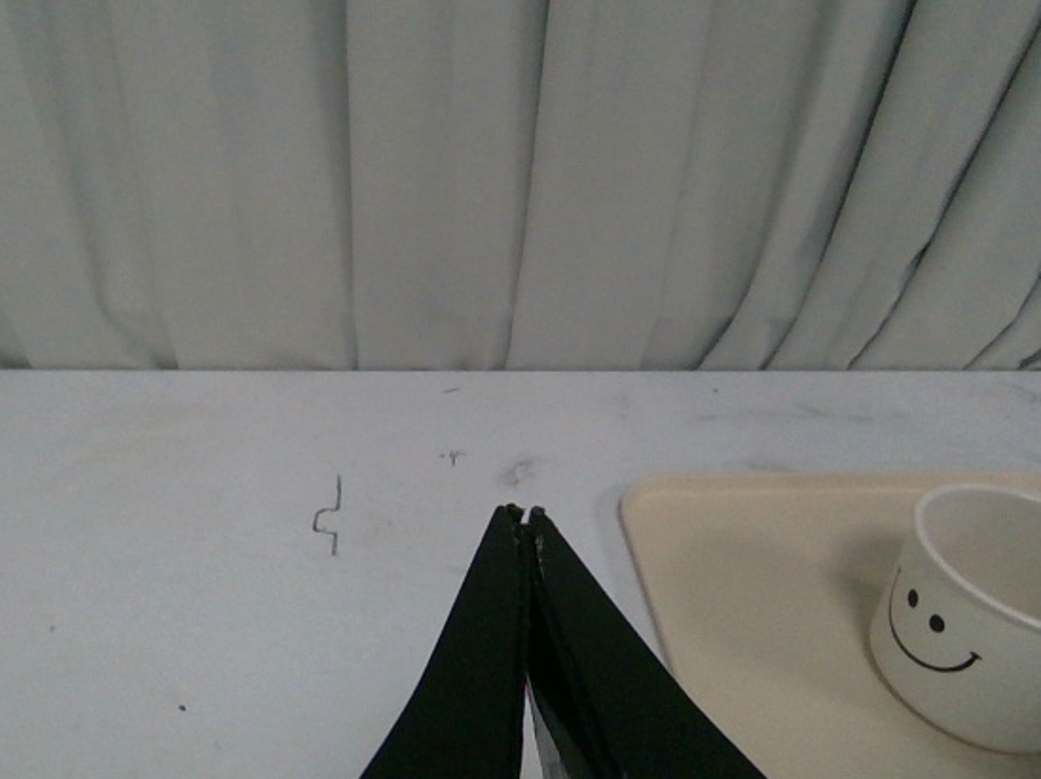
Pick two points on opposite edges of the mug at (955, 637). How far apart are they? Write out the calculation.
Actual span ≈ 11.4 cm
Opposite edges: (955, 486), (955, 738)
Span in the image = 738 − 486 = 252 px
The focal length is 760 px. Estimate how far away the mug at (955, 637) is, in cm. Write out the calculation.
Distance from the camera = focal length × actual span ÷ span in the image = 760 × 11.4 ÷ 252 = 34.4 cm
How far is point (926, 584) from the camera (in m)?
0.334
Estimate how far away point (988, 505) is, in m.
0.368
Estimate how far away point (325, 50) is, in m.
0.465
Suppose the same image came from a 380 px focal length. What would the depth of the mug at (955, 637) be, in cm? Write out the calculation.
Distance from the camera = focal length × actual span ÷ span in the image = 380 × 11.4 ÷ 252 = 17.2 cm
